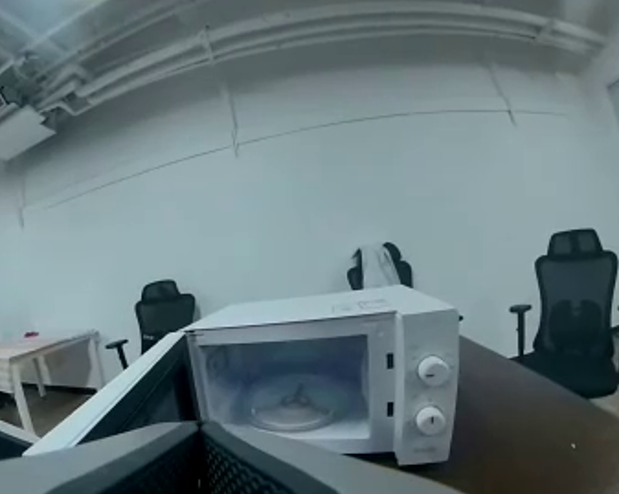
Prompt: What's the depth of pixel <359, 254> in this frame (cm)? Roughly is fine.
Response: 205 cm.

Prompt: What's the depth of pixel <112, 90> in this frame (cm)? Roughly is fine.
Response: 174 cm.

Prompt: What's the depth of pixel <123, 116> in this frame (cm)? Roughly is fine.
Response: 218 cm.

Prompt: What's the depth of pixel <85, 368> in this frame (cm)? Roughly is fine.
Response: 193 cm.

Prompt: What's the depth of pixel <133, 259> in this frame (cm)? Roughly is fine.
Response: 207 cm.

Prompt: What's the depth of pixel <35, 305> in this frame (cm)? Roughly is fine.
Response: 196 cm.

